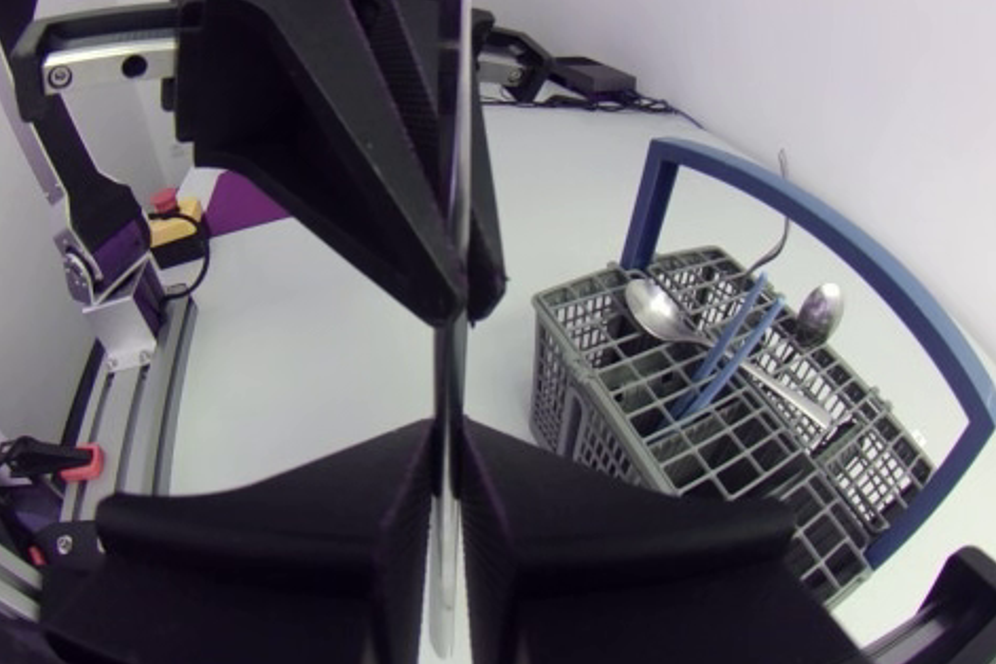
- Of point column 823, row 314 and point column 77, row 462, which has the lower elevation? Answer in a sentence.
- Point column 77, row 462 is lower.
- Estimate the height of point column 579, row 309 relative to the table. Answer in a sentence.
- It's 11.8 centimeters up.
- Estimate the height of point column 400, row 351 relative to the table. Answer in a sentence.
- Its height is 0.0 centimeters.
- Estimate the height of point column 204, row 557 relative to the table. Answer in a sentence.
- Its height is 25.2 centimeters.
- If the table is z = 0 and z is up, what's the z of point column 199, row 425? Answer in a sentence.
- It's 0.0 centimeters up.
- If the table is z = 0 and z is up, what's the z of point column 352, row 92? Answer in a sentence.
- It's 27.2 centimeters up.
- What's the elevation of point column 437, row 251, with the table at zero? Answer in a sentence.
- Its height is 25.0 centimeters.
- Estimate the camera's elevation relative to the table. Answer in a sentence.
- The camera is at 29.1 centimeters.
